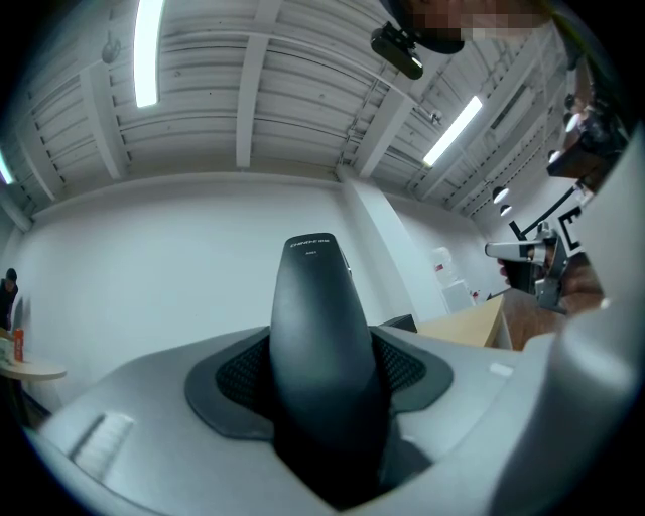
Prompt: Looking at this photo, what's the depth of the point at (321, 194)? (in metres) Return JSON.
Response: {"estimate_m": 1.89}

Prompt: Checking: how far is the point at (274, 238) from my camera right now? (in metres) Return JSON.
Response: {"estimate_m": 1.36}

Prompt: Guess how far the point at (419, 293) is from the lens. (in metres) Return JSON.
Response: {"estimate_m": 1.27}

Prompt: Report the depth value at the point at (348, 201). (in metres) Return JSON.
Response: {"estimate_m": 1.94}

